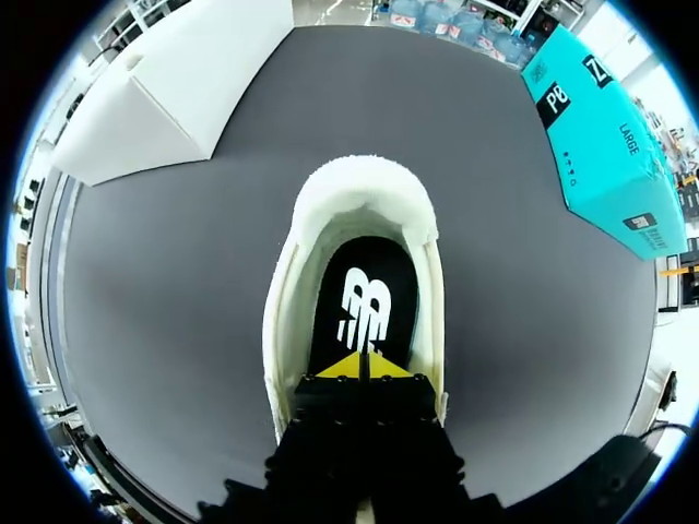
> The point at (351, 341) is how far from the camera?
12.2cm
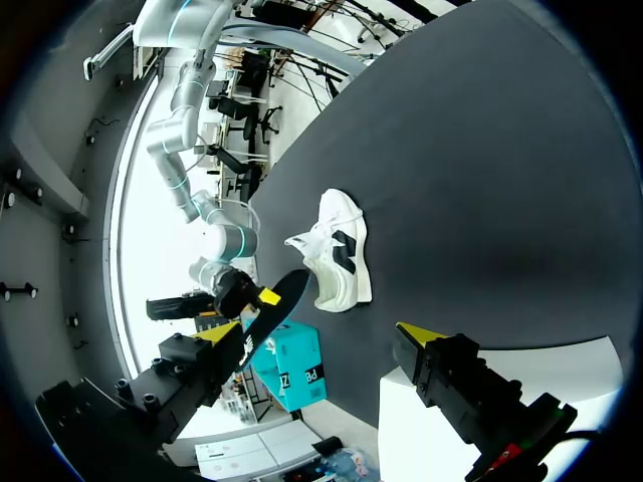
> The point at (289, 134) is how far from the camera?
246.6cm
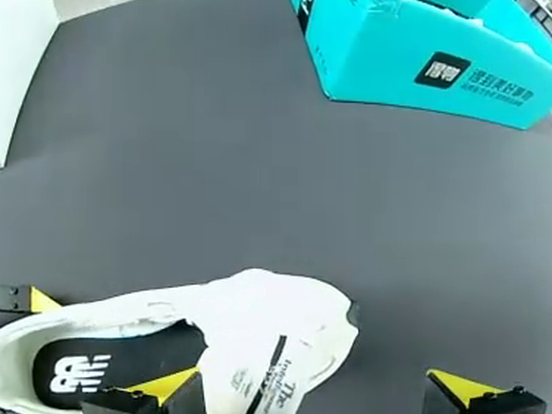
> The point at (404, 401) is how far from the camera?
22.7cm
